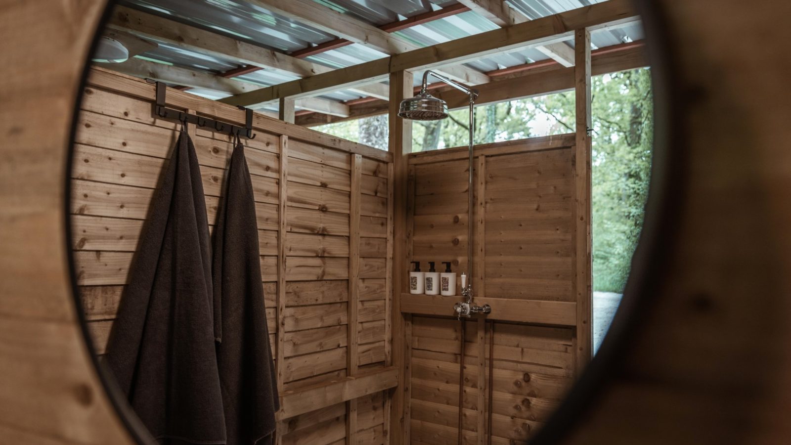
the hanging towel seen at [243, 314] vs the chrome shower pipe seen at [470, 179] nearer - The hanging towel.
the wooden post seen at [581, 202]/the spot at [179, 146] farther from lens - The wooden post seen at [581, 202].
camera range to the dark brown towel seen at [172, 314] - 2.3 meters.
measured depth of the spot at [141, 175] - 2.4 meters.
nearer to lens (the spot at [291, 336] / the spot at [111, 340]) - The spot at [111, 340].
